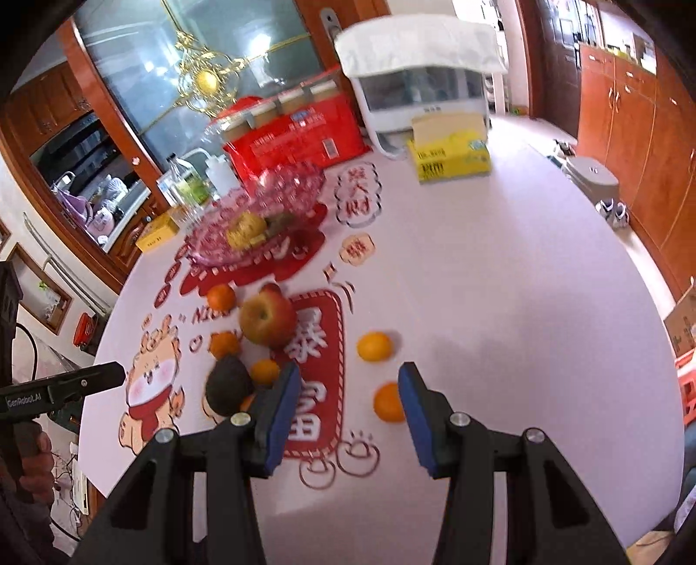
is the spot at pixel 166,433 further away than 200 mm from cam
No
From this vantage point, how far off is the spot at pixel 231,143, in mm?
447
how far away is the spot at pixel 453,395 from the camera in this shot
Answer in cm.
22.5
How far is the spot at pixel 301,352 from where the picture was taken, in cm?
30.1
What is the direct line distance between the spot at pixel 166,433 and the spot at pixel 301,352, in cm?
23.8
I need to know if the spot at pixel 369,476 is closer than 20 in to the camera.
Yes
